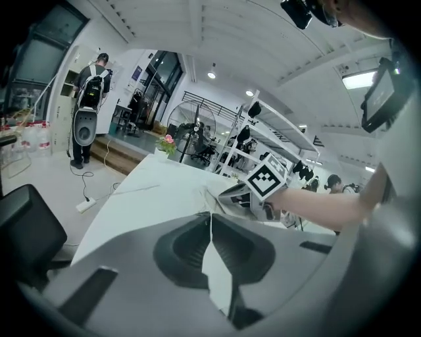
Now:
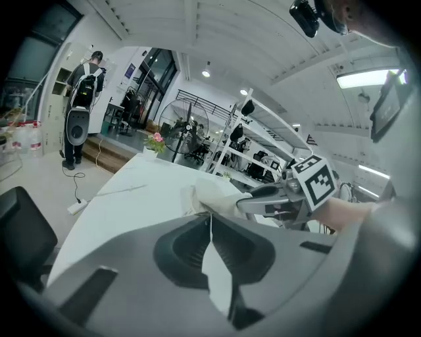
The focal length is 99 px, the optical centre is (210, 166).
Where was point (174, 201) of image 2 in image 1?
[187, 201]
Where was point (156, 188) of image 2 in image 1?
[169, 188]
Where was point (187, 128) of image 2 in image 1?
[195, 129]
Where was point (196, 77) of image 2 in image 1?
[202, 79]
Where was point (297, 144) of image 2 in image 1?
[303, 145]
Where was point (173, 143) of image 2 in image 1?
[180, 144]
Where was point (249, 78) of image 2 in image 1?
[255, 80]
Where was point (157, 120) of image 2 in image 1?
[164, 121]
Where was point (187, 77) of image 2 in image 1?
[193, 79]
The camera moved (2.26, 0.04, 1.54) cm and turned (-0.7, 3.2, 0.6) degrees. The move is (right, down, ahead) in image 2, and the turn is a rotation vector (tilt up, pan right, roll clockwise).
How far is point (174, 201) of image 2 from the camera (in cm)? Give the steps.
Match in image 1: (187, 201)
Lens distortion: small
With the camera's turn undone = (187, 201) rotated by (0.7, -3.2, -0.6) degrees = (182, 200)
Parallax in x = 182 − 174 = 8 px, too small to triangulate
Estimated depth ≈ 31.1 cm
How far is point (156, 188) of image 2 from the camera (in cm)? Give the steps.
Match in image 1: (169, 188)
Lens distortion: too large to triangulate
Estimated depth ≈ 32.8 cm
